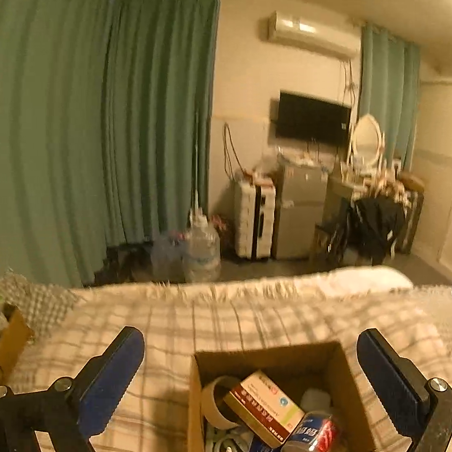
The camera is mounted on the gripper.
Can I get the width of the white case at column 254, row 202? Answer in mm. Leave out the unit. 295
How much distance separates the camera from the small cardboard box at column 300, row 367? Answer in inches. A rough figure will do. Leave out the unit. 15
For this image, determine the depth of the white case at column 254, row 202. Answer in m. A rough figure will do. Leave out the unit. 1.91
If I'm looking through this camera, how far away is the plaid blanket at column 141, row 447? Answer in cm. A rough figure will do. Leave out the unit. 26
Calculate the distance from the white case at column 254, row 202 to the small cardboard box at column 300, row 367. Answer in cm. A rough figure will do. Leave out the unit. 163
